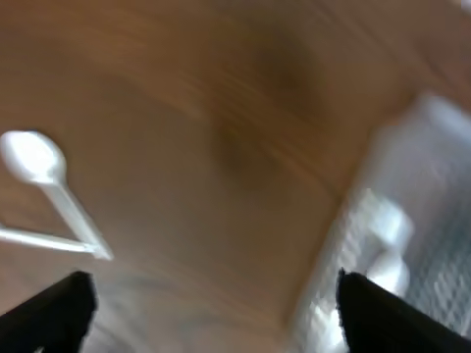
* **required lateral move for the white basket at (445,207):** right
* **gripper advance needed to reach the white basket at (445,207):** 11.4 inches
